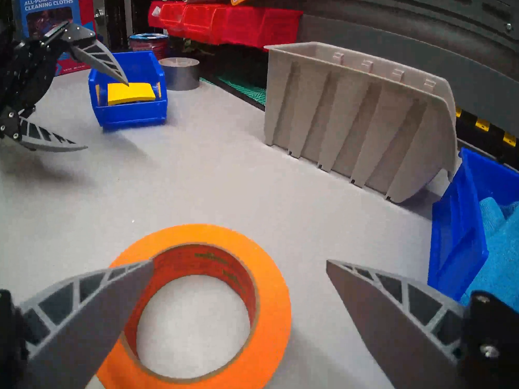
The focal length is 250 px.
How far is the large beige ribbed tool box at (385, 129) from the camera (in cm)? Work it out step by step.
Real size ≈ 21.9 cm
Edges: (266, 92), (456, 151)
Apparent size = √((456 − 266)² + (151 − 92)²) = 199 px
Distance = focal length × real size ÷ apparent size = 250 × 21.9 ÷ 199 = 27.5 cm
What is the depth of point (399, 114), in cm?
23.0
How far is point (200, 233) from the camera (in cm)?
16.3
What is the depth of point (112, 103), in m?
0.355
